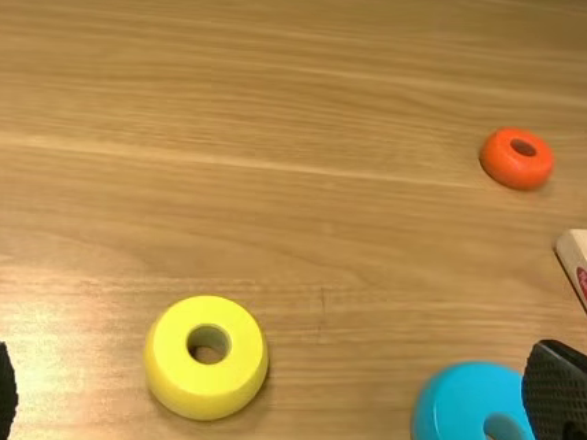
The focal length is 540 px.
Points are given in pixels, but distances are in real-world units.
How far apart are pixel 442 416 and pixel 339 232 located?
10.8 cm

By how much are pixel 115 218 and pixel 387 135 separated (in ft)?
0.604

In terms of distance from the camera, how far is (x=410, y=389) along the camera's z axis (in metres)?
0.235

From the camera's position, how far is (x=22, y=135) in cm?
28.5

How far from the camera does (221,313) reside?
216mm

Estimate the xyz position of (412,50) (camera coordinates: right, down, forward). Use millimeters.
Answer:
(97, -141, 442)

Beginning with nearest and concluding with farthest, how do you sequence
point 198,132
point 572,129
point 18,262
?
point 18,262 → point 198,132 → point 572,129

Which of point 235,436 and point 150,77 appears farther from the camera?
point 150,77

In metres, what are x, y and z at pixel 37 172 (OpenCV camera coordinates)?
(-0.133, -0.025, 0.270)

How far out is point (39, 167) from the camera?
27.2cm

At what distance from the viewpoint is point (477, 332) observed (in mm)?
263

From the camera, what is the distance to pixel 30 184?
0.264m

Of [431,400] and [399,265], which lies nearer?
[431,400]

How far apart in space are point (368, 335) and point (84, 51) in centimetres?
26.0

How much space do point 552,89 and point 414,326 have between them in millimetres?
287

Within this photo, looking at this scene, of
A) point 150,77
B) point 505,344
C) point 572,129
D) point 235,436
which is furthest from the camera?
point 572,129

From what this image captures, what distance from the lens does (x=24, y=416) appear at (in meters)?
0.192

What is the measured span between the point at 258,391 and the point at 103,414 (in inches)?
2.36

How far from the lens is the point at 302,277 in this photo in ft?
0.860

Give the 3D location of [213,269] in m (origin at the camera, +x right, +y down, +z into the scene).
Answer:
(-0.038, 0.023, 0.254)

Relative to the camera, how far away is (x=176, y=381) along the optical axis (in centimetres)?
19.4

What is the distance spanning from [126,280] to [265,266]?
65 mm

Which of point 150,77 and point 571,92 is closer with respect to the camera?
point 150,77
